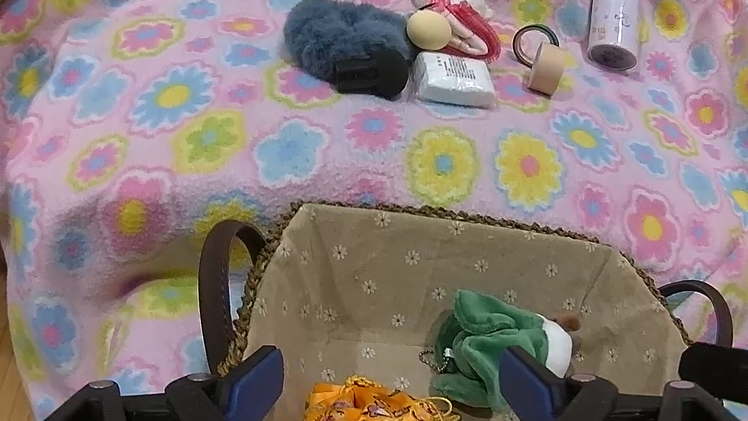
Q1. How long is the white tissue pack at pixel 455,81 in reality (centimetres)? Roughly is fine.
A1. 6cm

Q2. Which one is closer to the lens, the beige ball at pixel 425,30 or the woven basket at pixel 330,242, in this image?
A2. the woven basket

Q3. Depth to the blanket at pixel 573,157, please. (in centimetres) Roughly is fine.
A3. 32cm

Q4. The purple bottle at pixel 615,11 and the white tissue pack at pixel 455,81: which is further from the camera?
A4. the purple bottle

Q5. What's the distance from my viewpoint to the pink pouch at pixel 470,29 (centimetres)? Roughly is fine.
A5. 37cm

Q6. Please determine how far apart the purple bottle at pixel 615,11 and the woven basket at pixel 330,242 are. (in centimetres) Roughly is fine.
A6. 44cm

